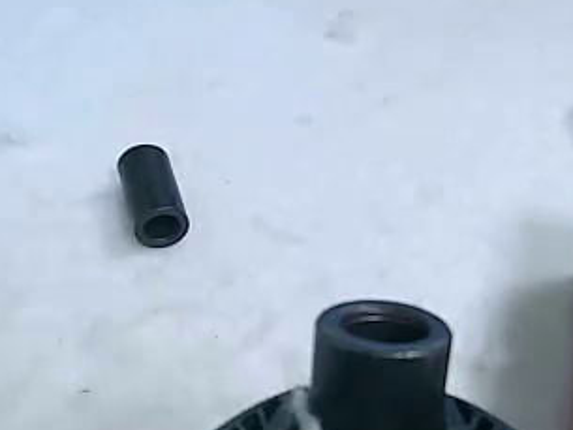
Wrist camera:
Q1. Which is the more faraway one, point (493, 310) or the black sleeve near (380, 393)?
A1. Point (493, 310) is the more distant one.

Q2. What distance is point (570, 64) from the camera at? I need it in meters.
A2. Roughly 0.367 m.

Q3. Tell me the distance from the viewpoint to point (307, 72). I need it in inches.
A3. It's roughly 14.1 in from the lens.

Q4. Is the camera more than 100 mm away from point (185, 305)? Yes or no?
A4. Yes

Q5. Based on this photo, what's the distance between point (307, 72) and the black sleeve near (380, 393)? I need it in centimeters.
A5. About 25.5 cm.

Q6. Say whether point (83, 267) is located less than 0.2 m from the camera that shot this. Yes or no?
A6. No

